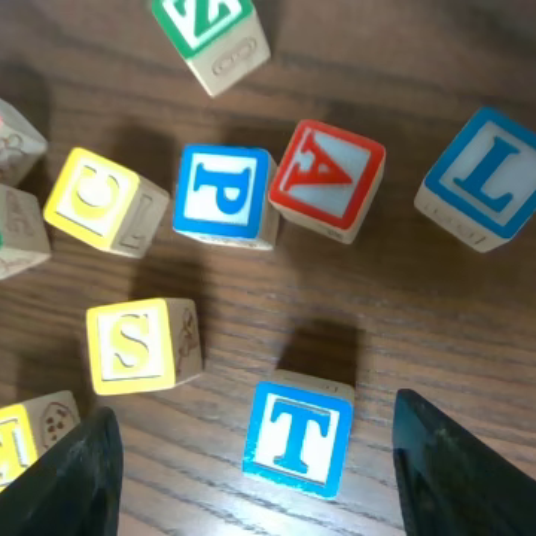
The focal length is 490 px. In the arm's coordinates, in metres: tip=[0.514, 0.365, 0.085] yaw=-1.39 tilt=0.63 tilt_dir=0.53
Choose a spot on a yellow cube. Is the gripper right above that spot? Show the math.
Yellow cube: pixel (106, 206)
Where the gripper would land: (287, 407)
Error right in the picture ≈ -0.063 m
Error up in the picture ≈ 0.066 m
Picture right, in the arm's axes = (cos(yaw), sin(yaw)) = (cos(-1.39), sin(-1.39)) = (0.180, -0.984)
Picture up, in the arm's axes = (-sin(yaw), cos(yaw)) = (0.984, 0.180)
Move = error right × picture right + error up × picture up = -0.063 × (0.180, -0.984) + 0.066 × (0.984, 0.180) = (0.054, 0.074) m
Goal = tip + move = (0.514, 0.365) + (0.054, 0.074) = (0.568, 0.439) m
Distance to move = √(0.054² + 0.074²) = 0.092 m
Lined up (within 0.02 m)? 0.092 ≥ 0.02, so no
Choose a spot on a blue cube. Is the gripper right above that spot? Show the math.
Blue cube: pixel (501, 170)
Where the gripper would land: (287, 407)
Error right in the picture ≈ 0.064 m
Error up in the picture ≈ 0.070 m
Picture right, in the arm's axes = (cos(yaw), sin(yaw)) = (cos(-1.39), sin(-1.39)) = (0.180, -0.984)
Picture up, in the arm's axes = (-sin(yaw), cos(yaw)) = (0.984, 0.180)
Move = error right × picture right + error up × picture up = 0.064 × (0.180, -0.984) + 0.070 × (0.984, 0.180) = (0.080, -0.050) m
Goal = tip + move = (0.514, 0.365) + (0.080, -0.050) = (0.594, 0.315) m
Distance to move = √(0.080² + (-0.050)²) = 0.094 m
Lined up (within 0.02 m)? 0.094 ≥ 0.02, so no
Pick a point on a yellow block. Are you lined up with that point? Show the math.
Yellow block: pixel (130, 326)
Where the gripper would land: (287, 407)
Error right in the picture ≈ -0.053 m
Error up in the picture ≈ 0.025 m
Picture right, in the arm's axes = (cos(yaw), sin(yaw)) = (cos(-1.39), sin(-1.39)) = (0.180, -0.984)
Picture up, in the arm's axes = (-sin(yaw), cos(yaw)) = (0.984, 0.180)
Move = error right × picture right + error up × picture up = -0.053 × (0.180, -0.984) + 0.025 × (0.984, 0.180) = (0.015, 0.057) m
Goal = tip + move = (0.514, 0.365) + (0.015, 0.057) = (0.529, 0.422) m
Distance to move = √(0.015² + 0.057²) = 0.059 m
Lined up (within 0.02 m)? 0.059 ≥ 0.02, so no
